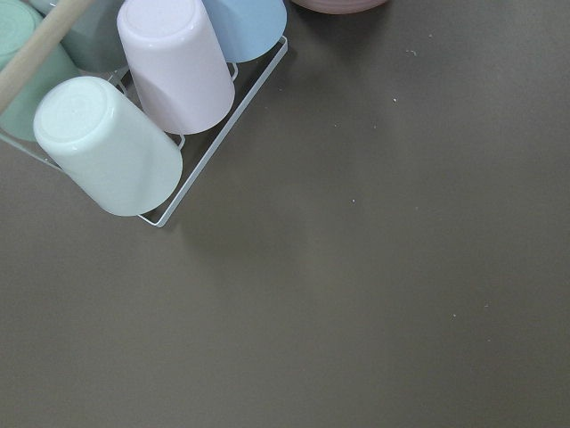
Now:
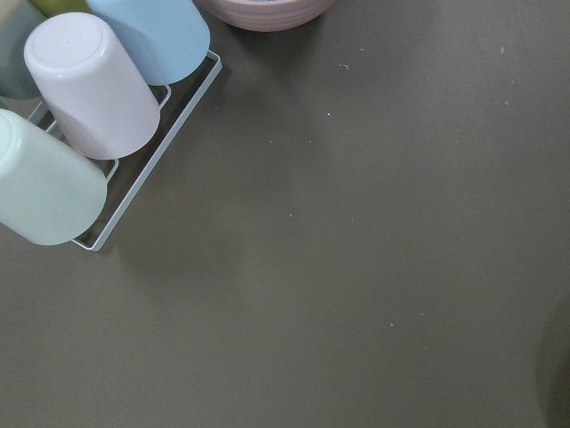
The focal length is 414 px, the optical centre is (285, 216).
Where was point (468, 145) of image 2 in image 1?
[537, 137]
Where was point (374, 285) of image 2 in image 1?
[436, 275]
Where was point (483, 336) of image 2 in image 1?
[546, 332]
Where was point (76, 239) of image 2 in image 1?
[142, 215]
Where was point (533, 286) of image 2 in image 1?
out of view
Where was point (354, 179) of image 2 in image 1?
[419, 167]
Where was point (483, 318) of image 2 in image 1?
[547, 314]
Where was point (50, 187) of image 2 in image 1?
[135, 157]
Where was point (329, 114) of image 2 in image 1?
[395, 100]
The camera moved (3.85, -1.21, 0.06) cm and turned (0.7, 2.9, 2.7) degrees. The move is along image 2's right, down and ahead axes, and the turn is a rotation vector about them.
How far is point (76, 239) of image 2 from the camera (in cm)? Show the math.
Same point in image 1: (142, 215)
Lens distortion: small
Corrected for the turn = (142, 215) rotated by (-0.7, -2.9, -2.7) degrees = (118, 227)
Parallax in x = 118 - 76 = 42 px
Pixels from centre = 118 - 285 = -167 px
Depth = (focal length * move right - pixels from centre * move ahead) / parallax = (414 * 3.85 - (-167) * 0.06) / 42 = (1593.9 - (-10.02)) / 42 = 1603.92 / 42 = 38.2 cm
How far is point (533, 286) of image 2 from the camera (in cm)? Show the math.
Same point in image 1: out of view, so can't triangulate
Depth: about 38.7 cm
